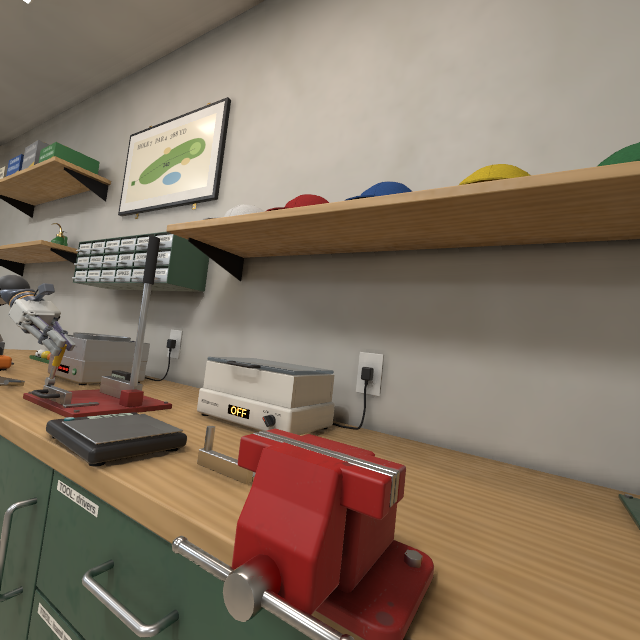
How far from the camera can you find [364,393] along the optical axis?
95.4 centimetres

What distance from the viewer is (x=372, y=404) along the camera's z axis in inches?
37.91

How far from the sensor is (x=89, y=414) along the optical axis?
765 mm

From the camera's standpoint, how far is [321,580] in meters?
0.249

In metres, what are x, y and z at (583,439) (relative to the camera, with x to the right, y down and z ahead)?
(0.540, 0.245, 0.719)

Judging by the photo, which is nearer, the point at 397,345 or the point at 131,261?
the point at 397,345

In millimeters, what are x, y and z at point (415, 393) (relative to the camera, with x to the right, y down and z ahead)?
(247, 190, 906)

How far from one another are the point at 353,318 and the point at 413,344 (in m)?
0.192

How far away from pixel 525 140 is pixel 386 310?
20.66 inches

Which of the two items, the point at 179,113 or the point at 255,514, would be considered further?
the point at 179,113

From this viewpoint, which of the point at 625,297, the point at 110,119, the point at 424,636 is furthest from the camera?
the point at 110,119

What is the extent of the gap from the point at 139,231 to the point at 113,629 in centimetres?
157.2

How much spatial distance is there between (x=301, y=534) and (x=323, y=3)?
159.2 centimetres

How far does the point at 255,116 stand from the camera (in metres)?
1.338

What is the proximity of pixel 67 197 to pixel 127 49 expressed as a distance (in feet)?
3.012

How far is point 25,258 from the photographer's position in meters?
2.101

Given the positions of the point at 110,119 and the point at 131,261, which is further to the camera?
the point at 110,119

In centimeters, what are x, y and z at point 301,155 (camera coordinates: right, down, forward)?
(-6.3, -56.2, 119.7)

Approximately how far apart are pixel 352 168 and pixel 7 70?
224.8 centimetres

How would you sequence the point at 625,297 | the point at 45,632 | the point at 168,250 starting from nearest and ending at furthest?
the point at 45,632 → the point at 625,297 → the point at 168,250

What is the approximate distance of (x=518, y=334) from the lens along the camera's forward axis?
800 mm

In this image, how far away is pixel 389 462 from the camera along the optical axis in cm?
29.6

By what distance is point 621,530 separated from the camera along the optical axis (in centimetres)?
50.2
